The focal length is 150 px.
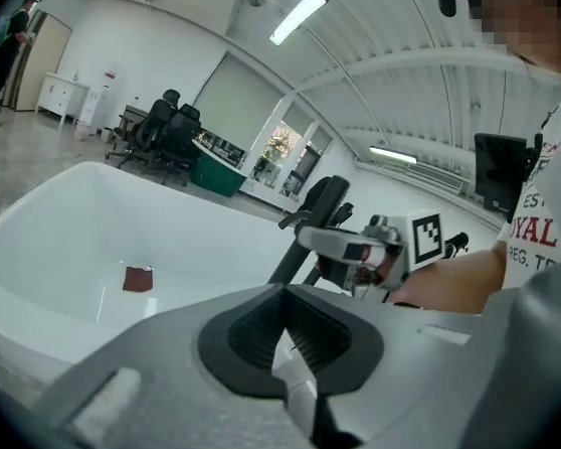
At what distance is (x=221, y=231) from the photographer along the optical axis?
0.906m

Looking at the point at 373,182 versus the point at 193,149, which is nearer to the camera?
the point at 193,149

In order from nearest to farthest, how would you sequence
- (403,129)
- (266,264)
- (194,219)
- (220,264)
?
1. (194,219)
2. (220,264)
3. (266,264)
4. (403,129)

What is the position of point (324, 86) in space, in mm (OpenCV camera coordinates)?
(865, -2692, 2223)

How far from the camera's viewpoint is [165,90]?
1728mm

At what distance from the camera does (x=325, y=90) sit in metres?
2.335

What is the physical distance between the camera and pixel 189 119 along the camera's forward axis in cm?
175.6

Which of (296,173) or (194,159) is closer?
(194,159)

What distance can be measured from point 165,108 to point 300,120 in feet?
9.664

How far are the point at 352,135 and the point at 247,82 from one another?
2771mm

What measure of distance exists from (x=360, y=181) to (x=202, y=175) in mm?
4372

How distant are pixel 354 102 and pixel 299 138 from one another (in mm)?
1576

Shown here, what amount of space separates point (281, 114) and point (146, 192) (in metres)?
3.377

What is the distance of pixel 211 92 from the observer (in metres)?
2.216

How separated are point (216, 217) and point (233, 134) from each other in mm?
2867

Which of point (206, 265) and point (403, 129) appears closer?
point (206, 265)

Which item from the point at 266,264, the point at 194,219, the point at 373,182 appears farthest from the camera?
the point at 373,182

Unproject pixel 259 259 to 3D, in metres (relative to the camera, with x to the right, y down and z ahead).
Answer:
(-0.153, 0.260, 1.119)

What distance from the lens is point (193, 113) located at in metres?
1.765

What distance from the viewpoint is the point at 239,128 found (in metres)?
2.863

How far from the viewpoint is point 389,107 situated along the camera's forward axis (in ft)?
5.863

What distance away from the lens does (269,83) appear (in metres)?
2.502

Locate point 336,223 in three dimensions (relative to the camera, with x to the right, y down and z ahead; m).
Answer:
(1.262, -0.001, 3.318)
